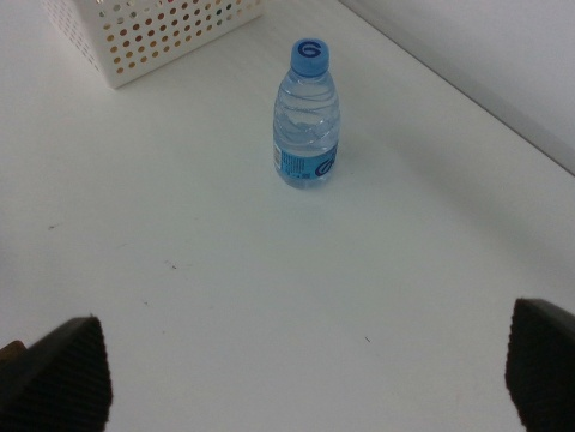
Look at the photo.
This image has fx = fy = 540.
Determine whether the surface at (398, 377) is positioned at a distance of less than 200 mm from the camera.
No
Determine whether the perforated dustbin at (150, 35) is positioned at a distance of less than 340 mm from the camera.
No
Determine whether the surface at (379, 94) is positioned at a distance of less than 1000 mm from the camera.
Yes
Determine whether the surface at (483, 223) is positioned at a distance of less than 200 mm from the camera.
No
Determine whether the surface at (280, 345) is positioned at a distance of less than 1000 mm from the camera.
Yes
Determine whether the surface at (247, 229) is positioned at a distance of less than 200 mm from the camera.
No
